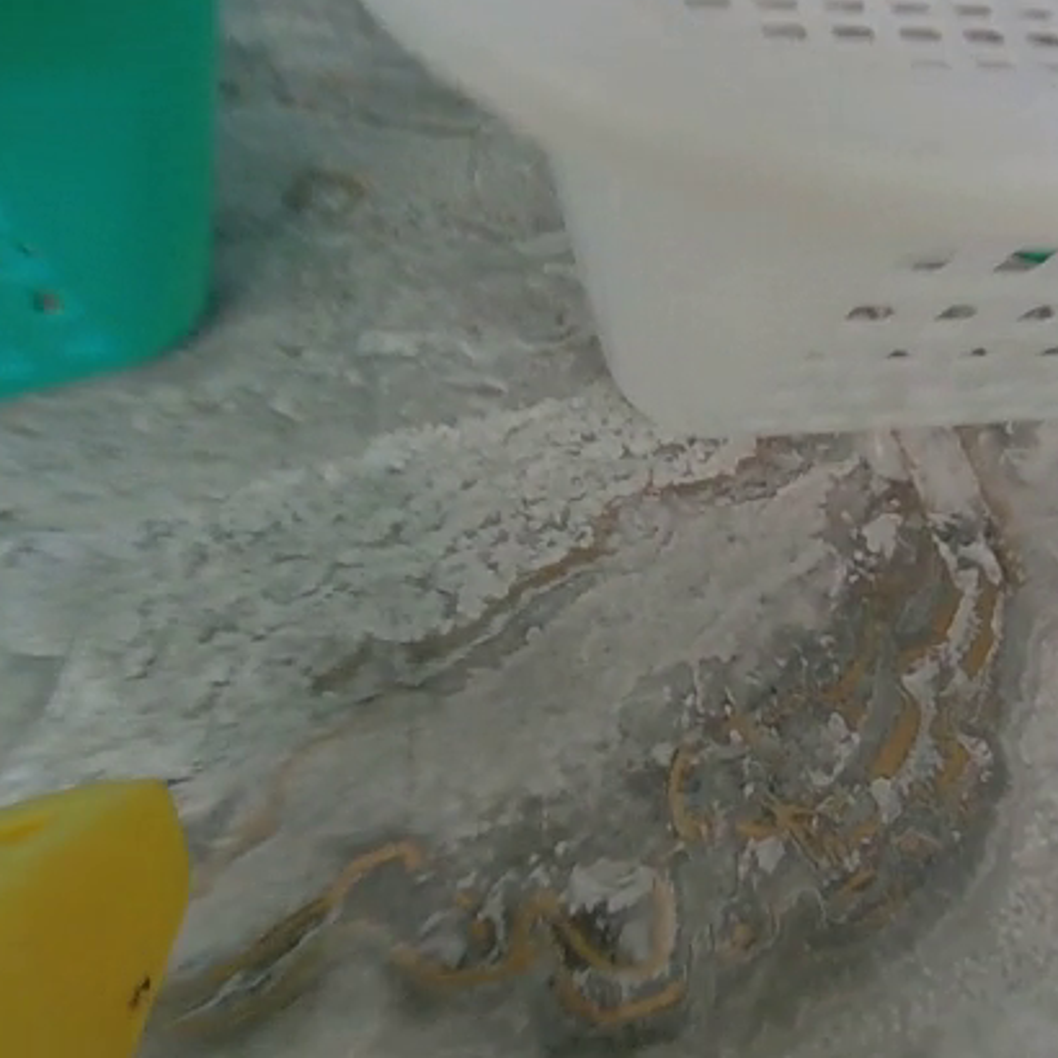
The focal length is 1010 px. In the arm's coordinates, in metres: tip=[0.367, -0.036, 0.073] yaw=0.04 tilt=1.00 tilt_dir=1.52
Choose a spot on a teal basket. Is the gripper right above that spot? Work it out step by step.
Teal basket: at (19, 130)
Where the gripper would land: (627, 899)
Gap right in the picture ≈ -0.067 m
Gap up in the picture ≈ 0.060 m
Picture right, in the arm's axes = (cos(yaw), sin(yaw)) = (cos(0.04), sin(0.04)) = (0.999, 0.040)
Picture up, in the arm's axes = (-sin(yaw), cos(yaw)) = (-0.040, 0.999)
Move = gap right · picture right + gap up · picture up = -0.067 · (0.999, 0.040) + 0.060 · (-0.040, 0.999) = (-0.069, 0.057) m
Target = tip + move = (0.367, -0.036) + (-0.069, 0.057) = (0.298, 0.021) m
Length of the move = √((-0.069)² + 0.057²) = 0.089 m
Lined up (within 0.02 m)? 0.089 ≥ 0.02, so no
